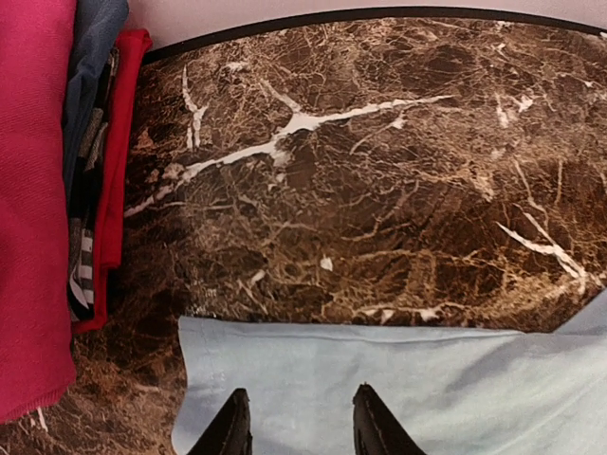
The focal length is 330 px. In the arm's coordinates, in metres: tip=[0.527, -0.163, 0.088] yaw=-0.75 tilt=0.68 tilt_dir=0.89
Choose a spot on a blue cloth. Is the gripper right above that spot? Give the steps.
Blue cloth: pixel (100, 18)
Where the gripper would land: (309, 368)
Offset right in the image ≈ -0.120 m
Offset up in the image ≈ 0.193 m
Image right, in the arm's axes = (cos(yaw), sin(yaw)) = (cos(-0.75), sin(-0.75)) = (0.732, -0.682)
Image up, in the arm's axes = (-sin(yaw), cos(yaw)) = (0.682, 0.732)
Move = offset right × image right + offset up × image up = -0.120 × (0.732, -0.682) + 0.193 × (0.682, 0.732) = (0.044, 0.223) m
Goal = tip + move = (0.527, -0.163) + (0.044, 0.223) = (0.571, 0.060) m
Length of the move = √(0.044² + 0.223²) = 0.227 m
Lined up (within 0.02 m)? 0.227 ≥ 0.02, so no
